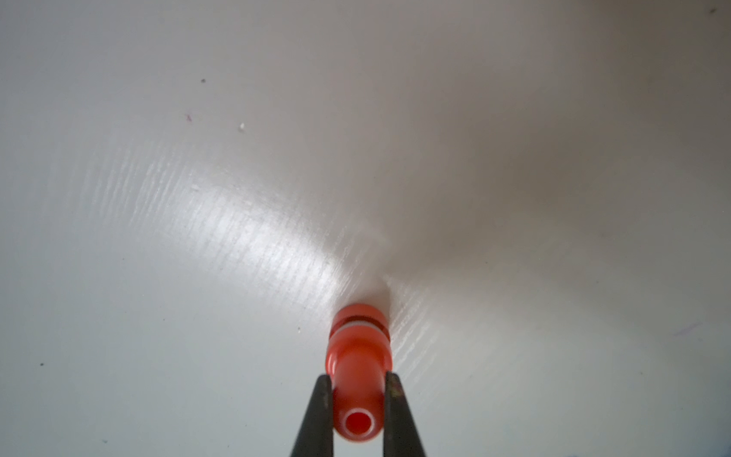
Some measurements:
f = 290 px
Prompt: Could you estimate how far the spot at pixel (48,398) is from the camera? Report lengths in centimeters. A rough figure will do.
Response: About 13 cm from the camera.

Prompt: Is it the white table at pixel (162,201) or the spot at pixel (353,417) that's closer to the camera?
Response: The spot at pixel (353,417) is in front.

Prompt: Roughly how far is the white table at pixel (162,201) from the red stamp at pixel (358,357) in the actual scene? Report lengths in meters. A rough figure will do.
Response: They're about 0.09 m apart.

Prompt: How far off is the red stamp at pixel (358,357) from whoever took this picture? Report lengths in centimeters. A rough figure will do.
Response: Close to 10 cm.

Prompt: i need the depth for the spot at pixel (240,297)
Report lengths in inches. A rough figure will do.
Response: Depth: 5 in.

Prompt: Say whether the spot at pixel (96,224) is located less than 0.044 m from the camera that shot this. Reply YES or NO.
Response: NO

